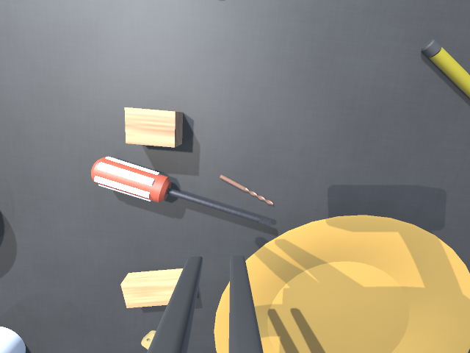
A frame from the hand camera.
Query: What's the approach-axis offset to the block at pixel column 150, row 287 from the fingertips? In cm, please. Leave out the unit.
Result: 7.0
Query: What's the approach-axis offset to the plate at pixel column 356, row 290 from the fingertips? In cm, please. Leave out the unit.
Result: 7.5
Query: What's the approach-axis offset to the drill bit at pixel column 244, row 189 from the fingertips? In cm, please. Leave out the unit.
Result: 8.3
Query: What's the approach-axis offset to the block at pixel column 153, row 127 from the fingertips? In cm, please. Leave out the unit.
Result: 6.6
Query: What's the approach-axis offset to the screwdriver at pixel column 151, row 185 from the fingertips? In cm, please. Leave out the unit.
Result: 6.6
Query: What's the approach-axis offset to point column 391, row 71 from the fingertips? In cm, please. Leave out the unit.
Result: 8.5
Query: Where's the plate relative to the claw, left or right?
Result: right
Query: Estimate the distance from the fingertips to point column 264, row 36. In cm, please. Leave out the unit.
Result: 15.0
